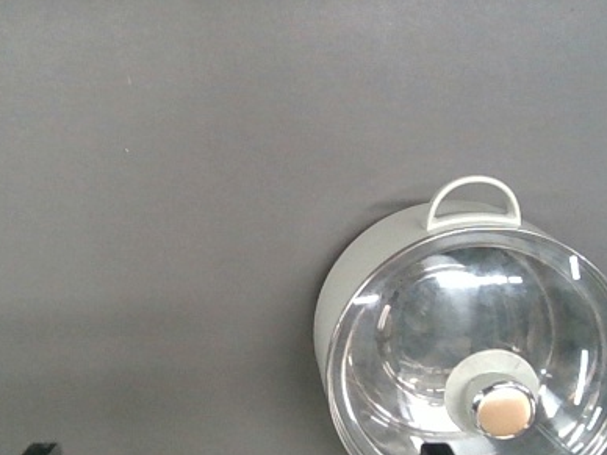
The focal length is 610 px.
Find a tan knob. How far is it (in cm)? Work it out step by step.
Location: (502, 412)
Edges: (478, 427), (531, 395)
Size in pixels = √((531 - 478)² + (427 - 395)²) = 62 px
True size ≈ 4.3 cm
Distance = focal length · true size / size in pixels = 610 · 4.3 / 62 = 42.3 cm
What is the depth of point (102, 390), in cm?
62.2
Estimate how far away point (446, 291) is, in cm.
56.7
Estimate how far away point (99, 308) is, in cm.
60.2
